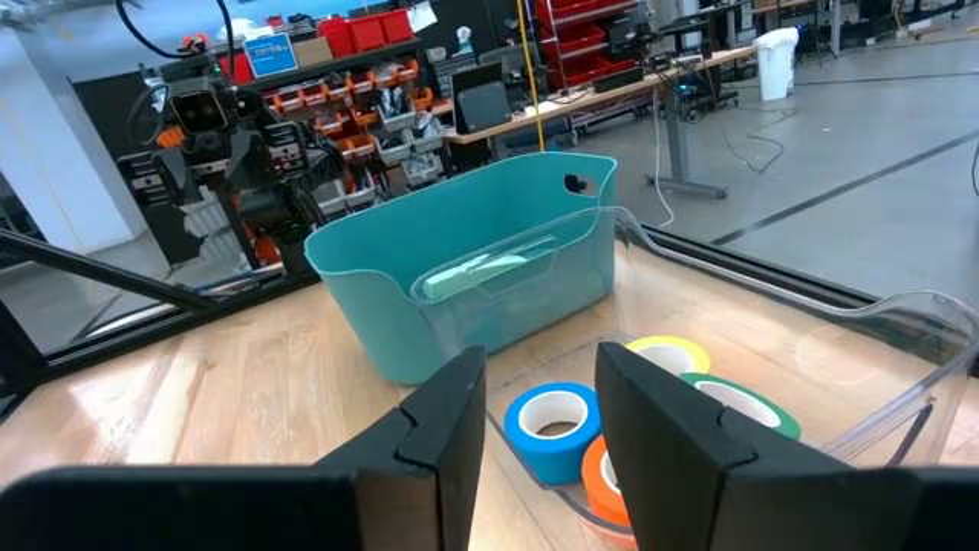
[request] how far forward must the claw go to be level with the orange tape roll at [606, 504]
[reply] 93 mm.
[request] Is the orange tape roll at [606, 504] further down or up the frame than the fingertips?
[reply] Down.
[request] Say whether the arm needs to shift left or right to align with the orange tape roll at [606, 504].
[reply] Right.
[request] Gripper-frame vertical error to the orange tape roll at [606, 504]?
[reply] Down by 134 mm.
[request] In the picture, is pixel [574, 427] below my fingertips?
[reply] Yes.
